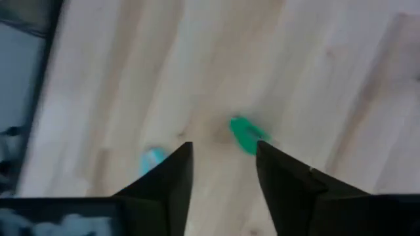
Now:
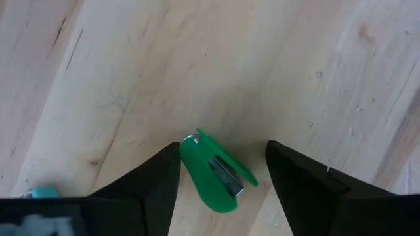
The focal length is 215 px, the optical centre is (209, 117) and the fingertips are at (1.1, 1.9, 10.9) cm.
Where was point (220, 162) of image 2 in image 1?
[252, 128]
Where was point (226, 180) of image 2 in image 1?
[254, 138]
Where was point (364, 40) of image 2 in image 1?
[330, 57]
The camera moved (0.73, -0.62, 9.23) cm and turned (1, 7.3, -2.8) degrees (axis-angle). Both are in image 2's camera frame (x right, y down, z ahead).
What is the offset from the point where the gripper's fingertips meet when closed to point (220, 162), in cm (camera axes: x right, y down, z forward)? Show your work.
Match in image 1: (252, 128)
Lens distortion: small
Corrected for the turn = (252, 128) rotated by (-1, -7.3, 2.8) degrees = (223, 133)
Shift in y = 133 − 162 = -29 px
Pixels from centre = 133 − 117 = 16 px
Depth = (focal length × move down − pixels from centre × move ahead) ÷ shift = (215 × (-0.62) − 16 × 9.23) ÷ (-29) = (-133.3 − 147.68) ÷ (-29) = -280.98 ÷ (-29) = 9.7 cm
Right of the camera = (x − centre x) × depth ÷ focal length = (220 − 209) × 9.7 ÷ 215 = 0.5 cm
Down from the camera = (y − centre y) × depth ÷ focal length = (162 − 117) × 9.7 ÷ 215 = 2.0 cm
Offset = (right, down, depth) − fingertips = (0.5, 2.0, 9.7) − (1.1, 1.9, 10.9) = (-0.6, 0.1, -1.2) cm
Between the fingers? yes
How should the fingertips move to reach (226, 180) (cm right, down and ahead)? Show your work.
Match in image 1: (254, 138)
Lens distortion: small
Corrected for the turn = (254, 138) rotated by (-1, -7.3, 2.8) degrees = (225, 143)
Shift in y = 143 − 180 = -37 px
Pixels from centre = 143 − 117 = 26 px
Depth = (focal length × move down − pixels from centre × move ahead) ÷ shift = (215 × (-0.62) − 26 × 9.23) ÷ (-37) = (-133.3 − 239.98) ÷ (-37) = -373.28 ÷ (-37) = 10.1 cm
Right of the camera = (x − centre x) × depth ÷ focal length = (226 − 209) × 10.1 ÷ 215 = 0.8 cm
Down from the camera = (y − centre y) × depth ÷ focal length = (180 − 117) × 10.1 ÷ 215 = 3.0 cm
Offset = (right, down, depth) − fingertips = (0.8, 3.0, 10.1) − (1.1, 1.9, 10.9) = (-0.3, 1.1, -0.8) cm
Between the fingers? yes
